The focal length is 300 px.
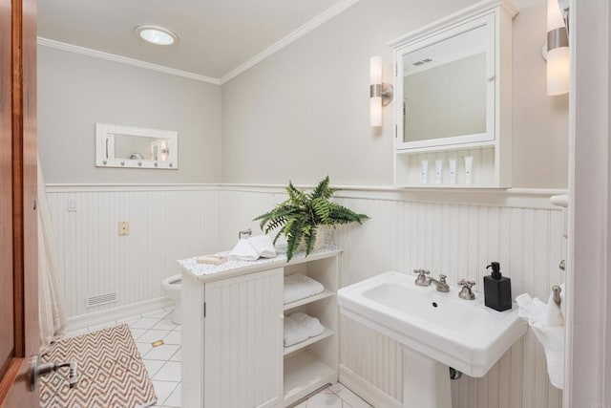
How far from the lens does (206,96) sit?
332cm

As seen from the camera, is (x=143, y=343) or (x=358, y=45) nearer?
(x=358, y=45)

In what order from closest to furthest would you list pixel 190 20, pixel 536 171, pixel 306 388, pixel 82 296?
pixel 536 171 < pixel 306 388 < pixel 190 20 < pixel 82 296

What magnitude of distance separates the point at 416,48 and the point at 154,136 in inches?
100

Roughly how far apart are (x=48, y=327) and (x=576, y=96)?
3201 mm

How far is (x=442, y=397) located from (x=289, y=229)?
1008mm

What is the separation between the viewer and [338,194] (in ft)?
6.57

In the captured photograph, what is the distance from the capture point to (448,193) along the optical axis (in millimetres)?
1453

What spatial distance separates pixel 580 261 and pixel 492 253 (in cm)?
114

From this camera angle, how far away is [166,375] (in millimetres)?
2008

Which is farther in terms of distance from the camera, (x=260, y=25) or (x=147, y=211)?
(x=147, y=211)

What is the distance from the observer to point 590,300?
1.05ft

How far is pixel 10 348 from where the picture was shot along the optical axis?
1.65 ft

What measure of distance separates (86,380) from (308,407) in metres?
1.43

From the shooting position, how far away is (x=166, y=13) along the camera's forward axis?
6.82 ft

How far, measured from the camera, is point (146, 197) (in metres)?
2.94

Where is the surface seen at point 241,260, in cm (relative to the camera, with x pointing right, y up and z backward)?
(-35, -30, -162)

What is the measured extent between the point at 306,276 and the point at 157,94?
93.5 inches

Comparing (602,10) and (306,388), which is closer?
(602,10)

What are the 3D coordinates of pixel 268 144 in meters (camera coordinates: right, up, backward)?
(-0.33, 0.53, -2.67)

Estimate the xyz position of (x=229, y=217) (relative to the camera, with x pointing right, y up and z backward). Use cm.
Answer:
(-83, -15, -327)

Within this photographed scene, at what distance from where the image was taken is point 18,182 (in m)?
0.53

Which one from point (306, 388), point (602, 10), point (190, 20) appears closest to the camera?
point (602, 10)
